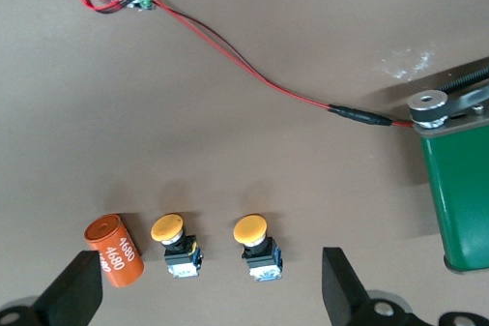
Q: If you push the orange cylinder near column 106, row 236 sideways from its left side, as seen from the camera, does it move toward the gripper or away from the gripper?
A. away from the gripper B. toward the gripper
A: B.
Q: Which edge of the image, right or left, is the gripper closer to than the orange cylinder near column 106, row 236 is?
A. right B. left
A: A.
